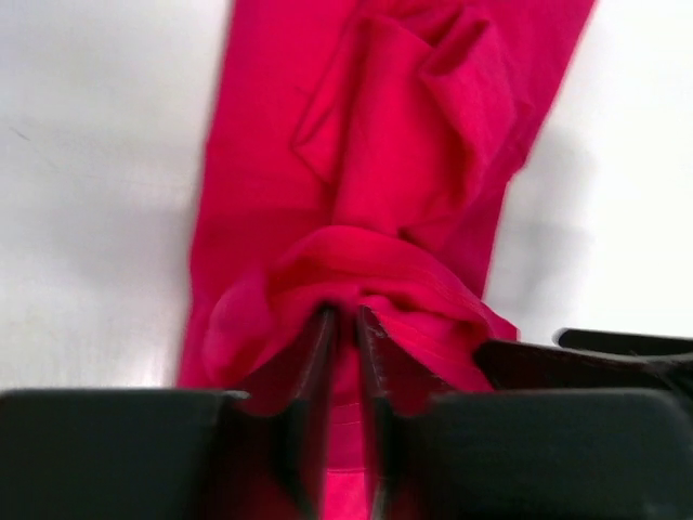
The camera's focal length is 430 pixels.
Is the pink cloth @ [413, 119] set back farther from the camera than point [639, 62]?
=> No.
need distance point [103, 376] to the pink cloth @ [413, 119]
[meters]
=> 0.170 meters.
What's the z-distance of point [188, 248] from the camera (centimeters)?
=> 17.6 centimeters.
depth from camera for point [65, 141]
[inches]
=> 6.0 inches.
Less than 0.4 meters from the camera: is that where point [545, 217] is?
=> Yes.
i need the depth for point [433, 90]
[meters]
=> 0.181 meters.
